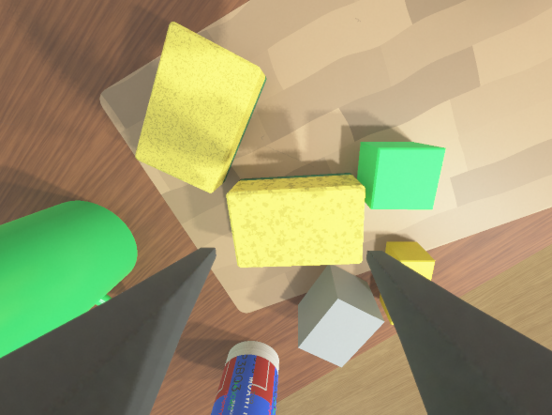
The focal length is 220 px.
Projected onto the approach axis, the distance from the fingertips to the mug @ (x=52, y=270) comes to 27 mm.
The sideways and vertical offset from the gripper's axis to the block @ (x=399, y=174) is 69 mm to the right and 28 mm up.
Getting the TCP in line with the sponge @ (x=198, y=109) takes 61 mm to the left and 68 mm up.
